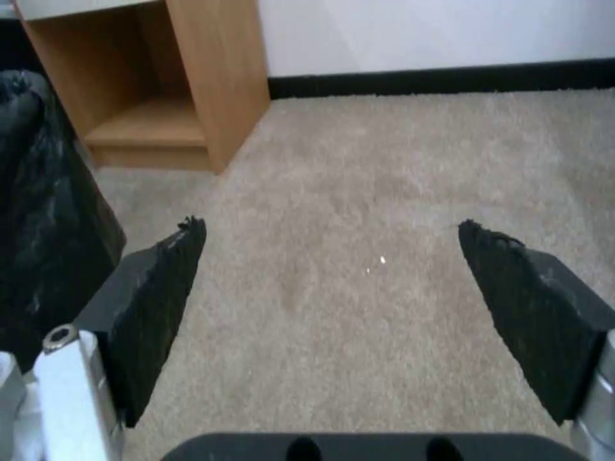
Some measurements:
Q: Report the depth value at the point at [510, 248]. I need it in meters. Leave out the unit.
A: 0.096
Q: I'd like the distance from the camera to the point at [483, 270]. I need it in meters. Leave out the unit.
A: 0.109
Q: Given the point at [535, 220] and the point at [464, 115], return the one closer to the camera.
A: point at [535, 220]
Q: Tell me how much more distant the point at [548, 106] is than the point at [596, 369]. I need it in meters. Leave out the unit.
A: 0.609
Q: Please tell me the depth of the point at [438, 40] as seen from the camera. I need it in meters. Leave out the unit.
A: 0.742
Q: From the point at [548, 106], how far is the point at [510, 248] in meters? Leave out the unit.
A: 0.777
